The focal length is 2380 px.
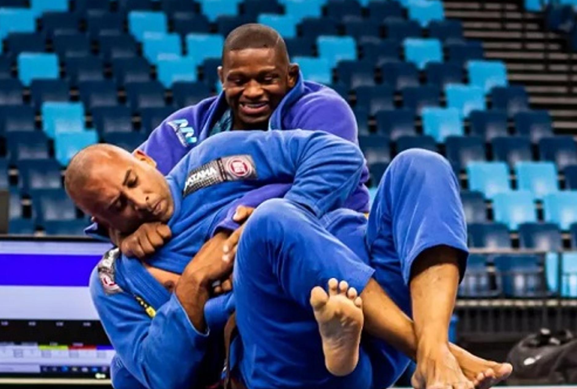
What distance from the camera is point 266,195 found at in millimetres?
5298

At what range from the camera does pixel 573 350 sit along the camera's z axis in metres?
9.76

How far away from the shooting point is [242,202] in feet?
17.4

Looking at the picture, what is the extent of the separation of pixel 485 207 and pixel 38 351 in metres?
8.77

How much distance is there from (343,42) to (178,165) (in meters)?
13.7

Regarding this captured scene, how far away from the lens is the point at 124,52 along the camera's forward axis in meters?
18.0

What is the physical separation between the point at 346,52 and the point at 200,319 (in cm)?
1412

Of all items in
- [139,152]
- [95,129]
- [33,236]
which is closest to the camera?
[139,152]

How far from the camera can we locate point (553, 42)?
21.7 meters

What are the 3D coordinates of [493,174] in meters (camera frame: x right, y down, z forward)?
(1.46, -0.14, 16.99)

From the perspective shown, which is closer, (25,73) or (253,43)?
(253,43)

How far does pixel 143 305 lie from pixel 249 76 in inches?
28.2

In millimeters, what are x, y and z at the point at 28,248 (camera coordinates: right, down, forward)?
(-815, 170, 7476)

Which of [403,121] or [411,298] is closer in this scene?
[411,298]

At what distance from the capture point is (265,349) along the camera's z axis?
200 inches

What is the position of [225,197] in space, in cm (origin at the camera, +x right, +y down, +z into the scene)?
(-14, 1, 542)

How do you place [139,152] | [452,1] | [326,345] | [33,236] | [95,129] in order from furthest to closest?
[452,1], [95,129], [33,236], [139,152], [326,345]

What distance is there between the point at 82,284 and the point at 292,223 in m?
2.87

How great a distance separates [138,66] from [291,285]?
12.8 metres

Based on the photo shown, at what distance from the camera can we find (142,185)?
529 centimetres

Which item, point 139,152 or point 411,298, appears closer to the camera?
point 411,298

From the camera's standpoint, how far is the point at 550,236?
1574 centimetres

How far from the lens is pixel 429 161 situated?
4920 millimetres
